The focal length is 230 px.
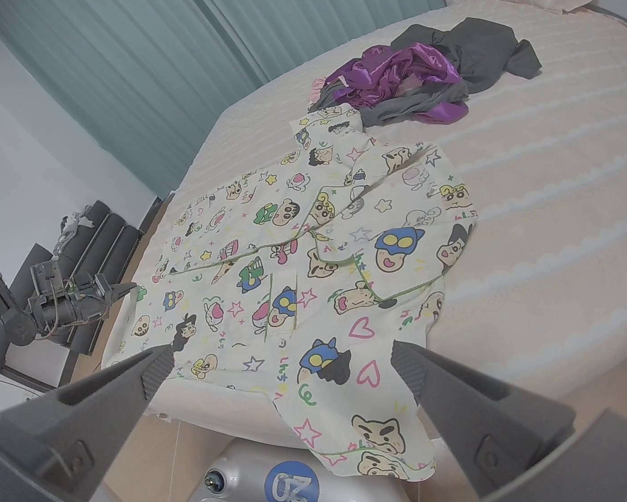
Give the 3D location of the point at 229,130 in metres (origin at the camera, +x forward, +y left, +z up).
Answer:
(0.898, 0.359, 0.530)

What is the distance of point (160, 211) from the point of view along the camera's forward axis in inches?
83.32

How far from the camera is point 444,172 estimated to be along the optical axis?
0.882 feet

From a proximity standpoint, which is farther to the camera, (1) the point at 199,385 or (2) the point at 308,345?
(1) the point at 199,385

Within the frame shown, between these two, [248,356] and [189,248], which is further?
[189,248]

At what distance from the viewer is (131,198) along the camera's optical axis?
1.868 m

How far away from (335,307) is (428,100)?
35.8 cm

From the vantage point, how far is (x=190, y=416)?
265mm

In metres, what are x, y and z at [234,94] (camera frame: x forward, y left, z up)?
(1.436, 0.551, 1.152)

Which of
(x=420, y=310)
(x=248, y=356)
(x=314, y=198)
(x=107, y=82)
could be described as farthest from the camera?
(x=107, y=82)

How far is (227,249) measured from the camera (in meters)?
0.380

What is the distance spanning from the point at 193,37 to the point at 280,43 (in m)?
0.603

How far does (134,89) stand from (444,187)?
2.161 metres

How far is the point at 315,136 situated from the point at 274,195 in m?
0.142

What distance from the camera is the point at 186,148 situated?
5.867 ft

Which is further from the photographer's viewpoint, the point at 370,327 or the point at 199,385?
the point at 199,385

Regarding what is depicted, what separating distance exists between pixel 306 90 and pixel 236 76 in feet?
3.344

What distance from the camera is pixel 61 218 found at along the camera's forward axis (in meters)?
1.322

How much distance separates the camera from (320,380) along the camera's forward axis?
0.203m

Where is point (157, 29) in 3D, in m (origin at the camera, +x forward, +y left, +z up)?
(0.928, 0.990, 1.482)

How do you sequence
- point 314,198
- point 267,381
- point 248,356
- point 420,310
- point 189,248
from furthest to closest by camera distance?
point 189,248
point 314,198
point 248,356
point 267,381
point 420,310

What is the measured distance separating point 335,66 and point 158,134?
1.707 m

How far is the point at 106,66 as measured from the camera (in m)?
1.004
